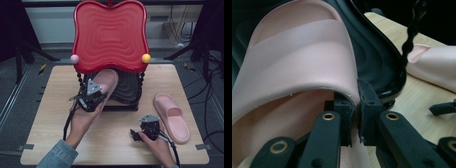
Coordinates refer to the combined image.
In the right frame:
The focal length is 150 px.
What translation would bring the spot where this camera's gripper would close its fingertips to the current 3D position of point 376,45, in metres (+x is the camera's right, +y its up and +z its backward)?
(0.052, 0.074, -0.147)

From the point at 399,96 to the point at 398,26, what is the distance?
30.6cm

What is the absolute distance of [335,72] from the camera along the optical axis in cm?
9.2

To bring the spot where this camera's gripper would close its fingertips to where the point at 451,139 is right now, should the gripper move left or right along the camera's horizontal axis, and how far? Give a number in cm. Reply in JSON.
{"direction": "right", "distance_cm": 3.9}

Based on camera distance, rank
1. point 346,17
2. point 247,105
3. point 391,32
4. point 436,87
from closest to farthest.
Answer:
point 247,105, point 346,17, point 436,87, point 391,32

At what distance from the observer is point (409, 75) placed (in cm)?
38.4

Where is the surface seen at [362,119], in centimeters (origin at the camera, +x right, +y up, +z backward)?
(1.0, -1.9, -8.4)

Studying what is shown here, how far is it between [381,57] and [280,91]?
205mm

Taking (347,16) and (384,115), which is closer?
(384,115)

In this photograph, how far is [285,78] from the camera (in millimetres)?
87

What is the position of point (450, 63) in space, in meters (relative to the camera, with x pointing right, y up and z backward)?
(0.218, 0.042, -0.321)

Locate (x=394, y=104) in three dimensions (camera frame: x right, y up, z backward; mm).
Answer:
(108, -44, -331)

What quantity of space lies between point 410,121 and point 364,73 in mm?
147

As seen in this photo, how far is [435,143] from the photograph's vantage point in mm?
278

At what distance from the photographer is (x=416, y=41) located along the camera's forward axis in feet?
1.550

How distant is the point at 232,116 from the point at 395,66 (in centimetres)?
23.1

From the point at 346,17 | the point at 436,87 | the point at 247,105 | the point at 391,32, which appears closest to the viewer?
the point at 247,105

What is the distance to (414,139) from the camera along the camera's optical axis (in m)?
0.059

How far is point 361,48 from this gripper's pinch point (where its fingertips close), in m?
0.161

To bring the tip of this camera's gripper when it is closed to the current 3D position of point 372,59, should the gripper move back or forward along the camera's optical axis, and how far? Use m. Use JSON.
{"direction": "forward", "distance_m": 0.140}

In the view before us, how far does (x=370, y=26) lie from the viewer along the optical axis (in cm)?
26.7

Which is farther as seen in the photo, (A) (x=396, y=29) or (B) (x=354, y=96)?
(A) (x=396, y=29)

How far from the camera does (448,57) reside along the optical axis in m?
0.322

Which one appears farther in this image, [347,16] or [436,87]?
[436,87]

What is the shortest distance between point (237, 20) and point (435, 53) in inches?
14.93

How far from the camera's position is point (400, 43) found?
1.546 feet

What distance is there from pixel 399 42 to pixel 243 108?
18.66 inches
